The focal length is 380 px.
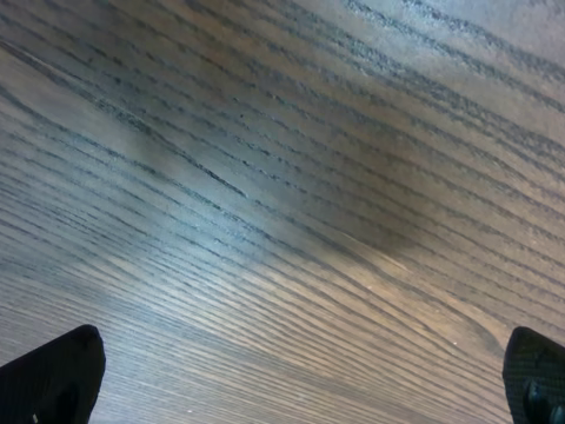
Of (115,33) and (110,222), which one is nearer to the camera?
(115,33)

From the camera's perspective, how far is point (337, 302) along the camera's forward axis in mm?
150

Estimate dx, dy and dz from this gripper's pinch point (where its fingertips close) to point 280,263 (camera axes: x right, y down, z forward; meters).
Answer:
(-0.004, -0.016, 0.043)

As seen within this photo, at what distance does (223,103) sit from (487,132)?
76mm

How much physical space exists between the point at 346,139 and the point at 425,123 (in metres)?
0.023

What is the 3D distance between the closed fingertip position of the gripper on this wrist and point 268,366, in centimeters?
9.0

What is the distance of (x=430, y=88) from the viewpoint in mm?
101

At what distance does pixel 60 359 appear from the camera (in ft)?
0.263

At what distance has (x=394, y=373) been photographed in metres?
0.179

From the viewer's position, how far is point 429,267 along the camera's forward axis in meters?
0.139

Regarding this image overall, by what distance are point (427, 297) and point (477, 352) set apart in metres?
0.049

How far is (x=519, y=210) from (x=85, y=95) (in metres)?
0.137

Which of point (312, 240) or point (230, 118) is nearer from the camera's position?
point (230, 118)

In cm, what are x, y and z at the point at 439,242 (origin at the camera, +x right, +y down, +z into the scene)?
(5.5, 1.1, 13.2)

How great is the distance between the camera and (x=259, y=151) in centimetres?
11.3

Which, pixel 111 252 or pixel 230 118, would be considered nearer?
pixel 230 118

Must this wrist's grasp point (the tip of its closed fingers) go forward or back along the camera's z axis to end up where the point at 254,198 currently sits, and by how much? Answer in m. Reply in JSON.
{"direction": "forward", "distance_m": 0.027}

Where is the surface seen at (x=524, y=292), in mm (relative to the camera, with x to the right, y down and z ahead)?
(96, 32, 147)

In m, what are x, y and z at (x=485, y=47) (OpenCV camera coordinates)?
(0.052, -0.042, 0.095)

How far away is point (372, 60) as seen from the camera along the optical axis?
0.319ft

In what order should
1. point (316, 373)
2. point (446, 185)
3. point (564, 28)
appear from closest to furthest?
point (564, 28) < point (446, 185) < point (316, 373)

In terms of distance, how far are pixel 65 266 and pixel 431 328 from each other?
0.146 meters

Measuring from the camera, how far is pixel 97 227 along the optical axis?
5.11 inches

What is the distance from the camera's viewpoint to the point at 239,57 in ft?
0.320

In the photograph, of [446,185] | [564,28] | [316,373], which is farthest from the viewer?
[316,373]

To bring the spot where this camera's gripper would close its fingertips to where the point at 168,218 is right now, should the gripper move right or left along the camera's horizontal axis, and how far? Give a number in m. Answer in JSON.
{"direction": "left", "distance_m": 0.040}
